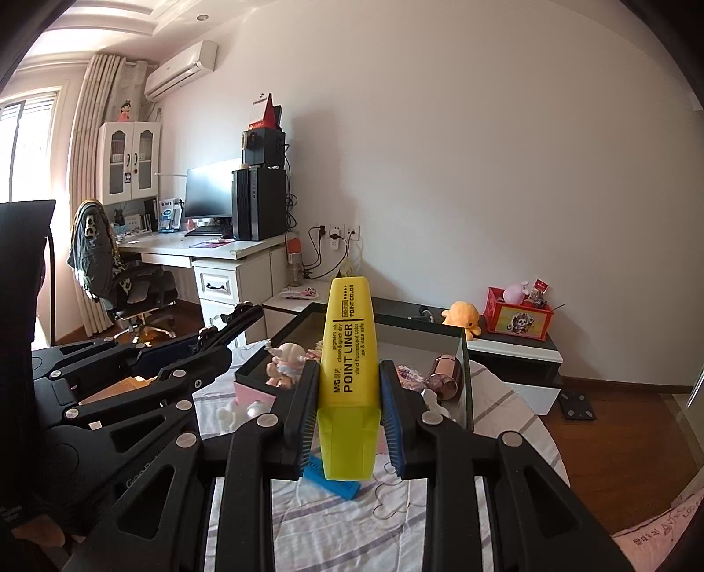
From where this photo was taken, how far away is the point at [542, 151]?
A) 0.96 metres
B) 1.81 metres
C) 0.51 metres
D) 3.43 metres

A

Say how far the point at [227, 201] is from the point at [387, 185].
A) 0.27 metres
B) 0.94 metres
C) 0.50 metres

B

I need the actual distance from the point at [263, 273] to the point at [542, 151], not the on-screen one.
A) 2.32 metres
B) 1.58 metres

B

Can you tell how far the point at [340, 231] is from the camera?
A) 1.46 metres
B) 2.24 metres
C) 0.96 metres

A

what's the gap in depth from the point at [274, 458] to the point at [139, 293]
A) 1.32 metres
B) 0.82 metres

A

The point at [274, 458] is how far from the point at [340, 231]?
A) 0.23 metres
B) 0.79 metres
C) 1.46 metres
D) 0.42 metres

C

Guess how far the point at [387, 185] is from the lens.
A) 2.34 metres
B) 4.21 metres
C) 1.30 metres

C

